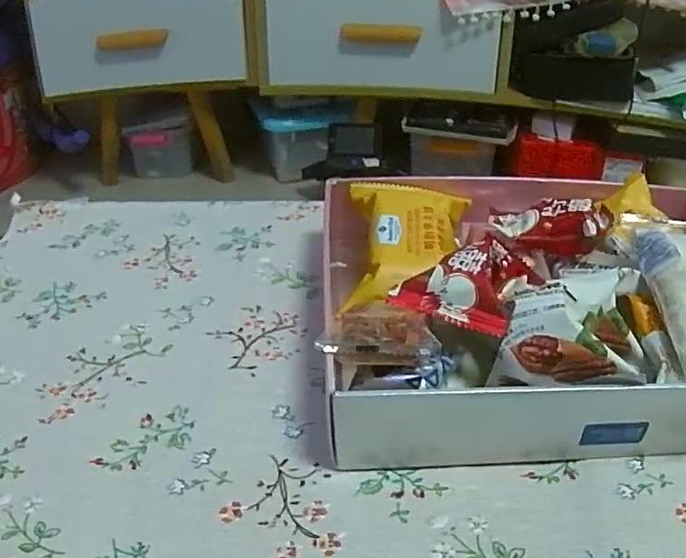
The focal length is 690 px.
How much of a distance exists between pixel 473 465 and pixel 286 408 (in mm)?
95

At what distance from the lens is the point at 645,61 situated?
105.7 cm

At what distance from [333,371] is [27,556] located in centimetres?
15.6

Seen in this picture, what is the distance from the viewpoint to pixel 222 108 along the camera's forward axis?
118.5cm

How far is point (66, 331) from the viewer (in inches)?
15.08

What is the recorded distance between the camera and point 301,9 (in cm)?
101.6

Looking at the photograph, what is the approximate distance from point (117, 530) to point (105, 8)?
977 mm

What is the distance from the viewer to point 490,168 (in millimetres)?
1199

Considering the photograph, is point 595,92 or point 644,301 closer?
point 644,301

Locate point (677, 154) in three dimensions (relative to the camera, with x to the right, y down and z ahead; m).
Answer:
(0.573, -0.243, 1.088)

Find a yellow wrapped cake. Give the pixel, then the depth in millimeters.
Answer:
(408, 233), 375 millimeters

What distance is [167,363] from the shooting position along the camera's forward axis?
357 mm

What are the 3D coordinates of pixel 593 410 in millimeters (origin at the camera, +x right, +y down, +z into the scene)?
(106, 52, 272)

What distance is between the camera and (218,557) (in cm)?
25.8

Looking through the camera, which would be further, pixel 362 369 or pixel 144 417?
pixel 144 417

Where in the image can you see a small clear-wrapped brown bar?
(375, 333)

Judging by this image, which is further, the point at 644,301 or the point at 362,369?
the point at 644,301

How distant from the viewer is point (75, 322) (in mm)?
389

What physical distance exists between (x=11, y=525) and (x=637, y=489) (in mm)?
285
